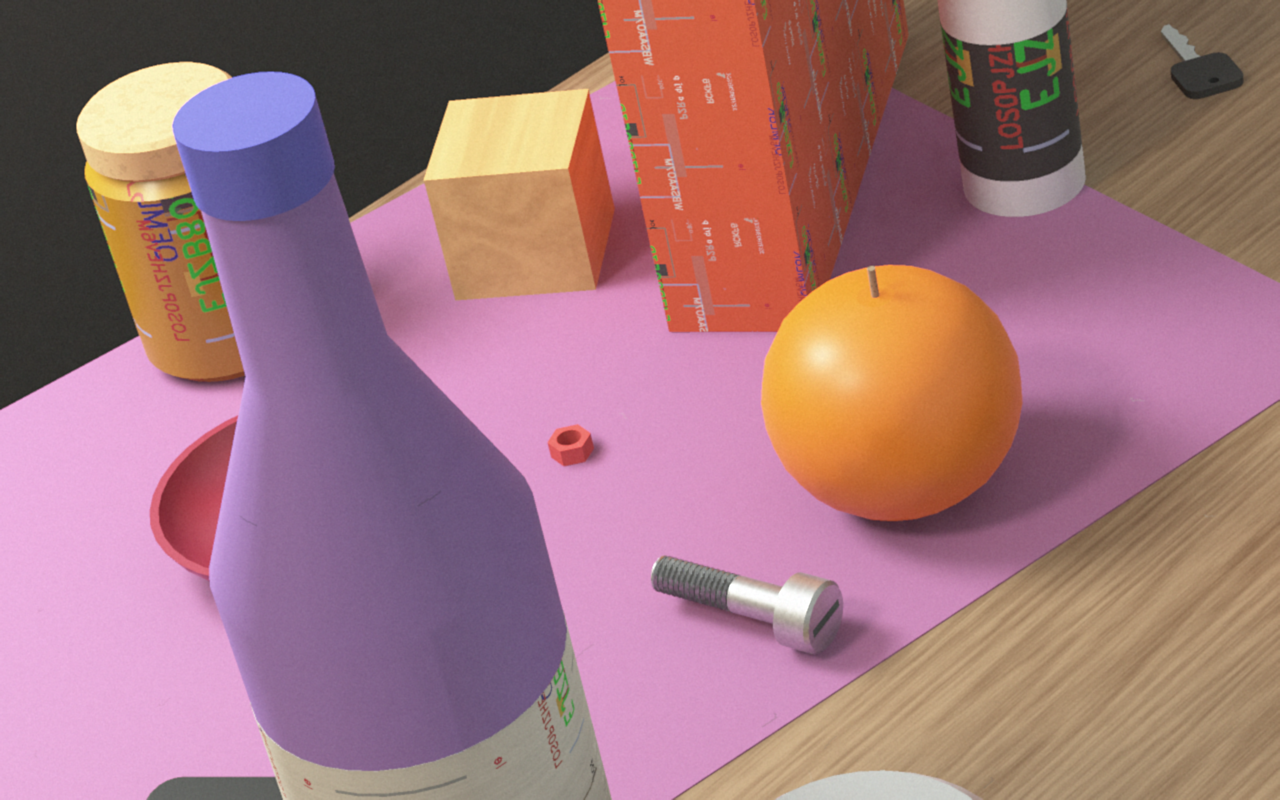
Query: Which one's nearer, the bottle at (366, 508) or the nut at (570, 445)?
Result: the bottle
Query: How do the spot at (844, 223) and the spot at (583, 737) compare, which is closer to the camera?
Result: the spot at (583, 737)
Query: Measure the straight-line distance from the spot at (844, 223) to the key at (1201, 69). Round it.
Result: 15 centimeters
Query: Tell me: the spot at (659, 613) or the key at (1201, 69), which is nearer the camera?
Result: the spot at (659, 613)
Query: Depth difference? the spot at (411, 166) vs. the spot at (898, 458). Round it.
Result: 74 centimeters
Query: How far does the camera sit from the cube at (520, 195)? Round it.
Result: 106 centimeters
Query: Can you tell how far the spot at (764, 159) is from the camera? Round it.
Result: 100 centimeters
